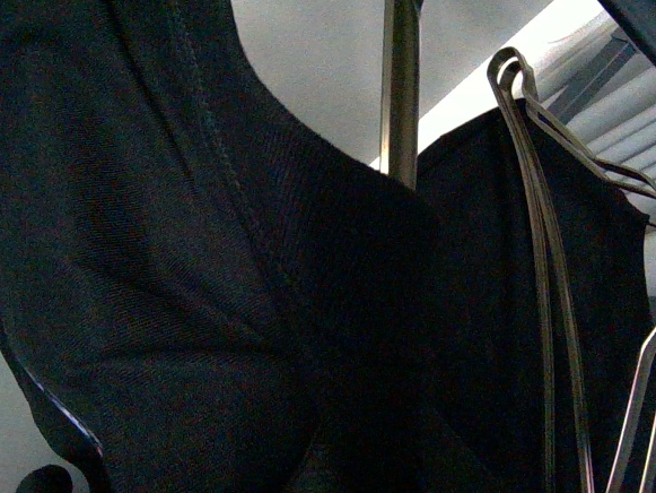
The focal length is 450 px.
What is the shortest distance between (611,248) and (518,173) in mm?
87

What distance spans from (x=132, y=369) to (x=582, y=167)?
0.349 metres

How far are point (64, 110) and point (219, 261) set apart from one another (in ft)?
0.196

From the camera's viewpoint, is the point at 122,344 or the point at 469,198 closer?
the point at 122,344

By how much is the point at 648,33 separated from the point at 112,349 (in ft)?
0.684

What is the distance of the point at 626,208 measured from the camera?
323 mm

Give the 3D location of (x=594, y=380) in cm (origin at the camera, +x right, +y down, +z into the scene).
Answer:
(16.7, 8.4, 28.0)

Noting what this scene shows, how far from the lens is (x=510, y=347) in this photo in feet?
1.100

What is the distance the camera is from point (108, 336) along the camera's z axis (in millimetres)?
94

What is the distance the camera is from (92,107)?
0.350ft

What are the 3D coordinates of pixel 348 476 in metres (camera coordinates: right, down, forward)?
(0.003, 0.033, 0.064)

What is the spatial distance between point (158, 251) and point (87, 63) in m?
0.051

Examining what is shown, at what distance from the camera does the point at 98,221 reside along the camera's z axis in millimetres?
103

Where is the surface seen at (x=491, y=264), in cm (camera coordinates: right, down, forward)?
(13.3, 1.4, 36.6)

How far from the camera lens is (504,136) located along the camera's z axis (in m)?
0.374

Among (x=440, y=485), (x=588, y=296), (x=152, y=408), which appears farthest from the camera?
(x=588, y=296)

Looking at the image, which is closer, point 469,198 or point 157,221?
point 157,221

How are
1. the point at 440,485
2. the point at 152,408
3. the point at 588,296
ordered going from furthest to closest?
the point at 588,296
the point at 152,408
the point at 440,485

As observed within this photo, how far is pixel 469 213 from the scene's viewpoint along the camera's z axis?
1.287 ft

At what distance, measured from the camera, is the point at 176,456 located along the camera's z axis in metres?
0.084

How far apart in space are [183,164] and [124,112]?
0.024 meters

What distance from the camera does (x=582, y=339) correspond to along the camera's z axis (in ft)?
0.960

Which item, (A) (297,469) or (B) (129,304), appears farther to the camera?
(B) (129,304)
